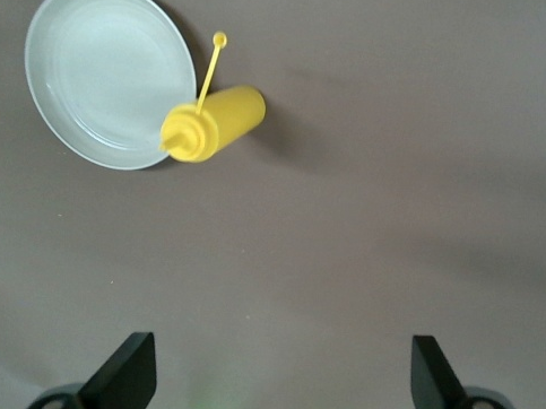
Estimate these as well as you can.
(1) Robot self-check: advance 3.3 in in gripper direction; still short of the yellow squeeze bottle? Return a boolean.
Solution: True
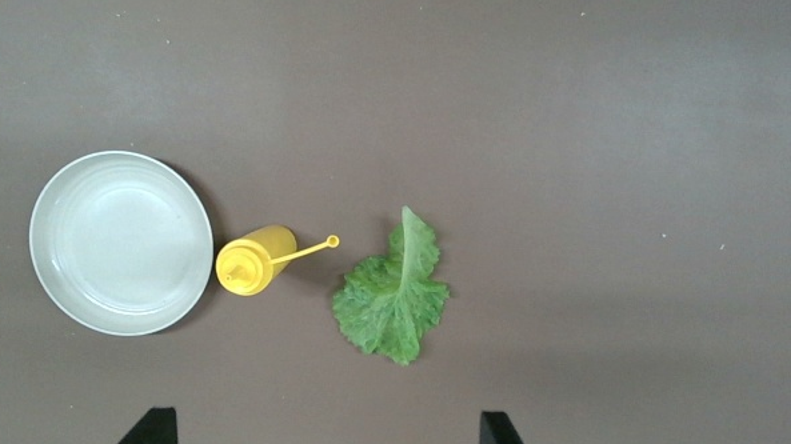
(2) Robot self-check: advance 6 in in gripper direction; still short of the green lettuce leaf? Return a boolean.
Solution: True
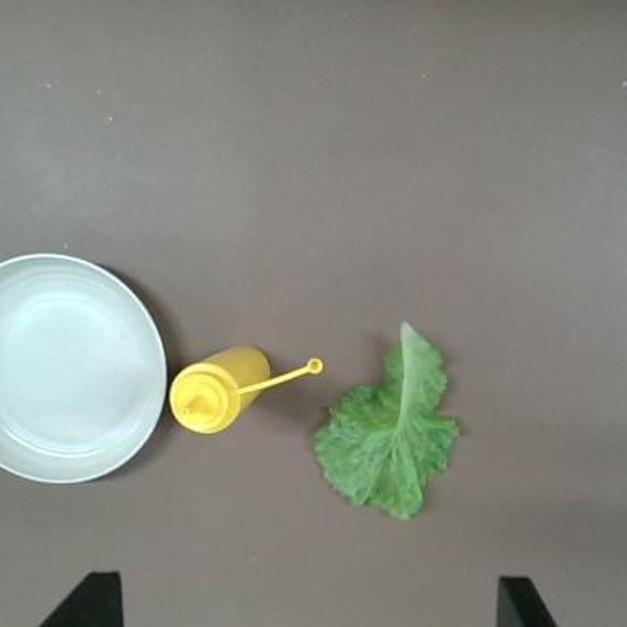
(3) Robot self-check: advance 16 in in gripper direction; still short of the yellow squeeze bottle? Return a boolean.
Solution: False
